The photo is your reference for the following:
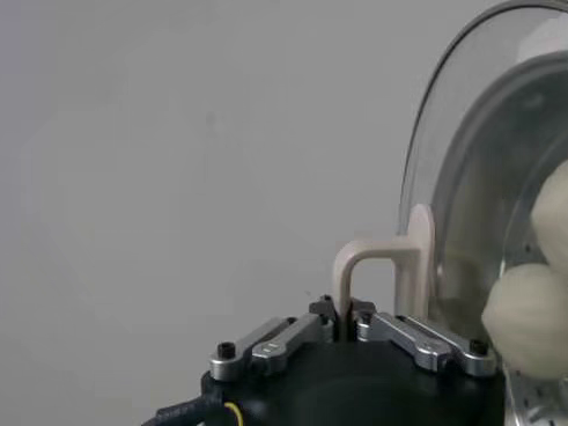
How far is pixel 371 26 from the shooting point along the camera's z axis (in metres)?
0.48

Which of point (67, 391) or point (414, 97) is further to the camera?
point (67, 391)

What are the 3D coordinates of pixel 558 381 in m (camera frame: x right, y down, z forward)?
(0.190, 0.117, 0.243)

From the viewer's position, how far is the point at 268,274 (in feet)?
1.68

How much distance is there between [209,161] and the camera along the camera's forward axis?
1.680ft

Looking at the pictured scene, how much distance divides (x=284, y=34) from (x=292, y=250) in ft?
0.91

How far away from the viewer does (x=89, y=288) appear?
1.788ft

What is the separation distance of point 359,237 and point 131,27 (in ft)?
1.33

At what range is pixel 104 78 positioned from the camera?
0.53m

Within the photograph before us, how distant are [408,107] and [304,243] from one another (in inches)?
8.86

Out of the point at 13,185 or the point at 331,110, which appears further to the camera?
the point at 13,185

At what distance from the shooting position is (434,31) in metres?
0.47

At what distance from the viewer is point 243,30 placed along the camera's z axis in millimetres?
490

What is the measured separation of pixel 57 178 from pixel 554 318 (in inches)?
23.02

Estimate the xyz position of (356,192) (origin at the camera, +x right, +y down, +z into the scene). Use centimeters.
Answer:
(9.7, -2.7, 49.6)

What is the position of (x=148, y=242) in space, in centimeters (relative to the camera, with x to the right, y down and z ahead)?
(-18.0, 4.0, 52.9)

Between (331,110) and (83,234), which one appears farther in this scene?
(83,234)

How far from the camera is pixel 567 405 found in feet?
0.78

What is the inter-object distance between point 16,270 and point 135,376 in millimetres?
221

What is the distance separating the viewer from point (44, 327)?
55.6 centimetres

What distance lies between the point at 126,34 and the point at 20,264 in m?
0.34
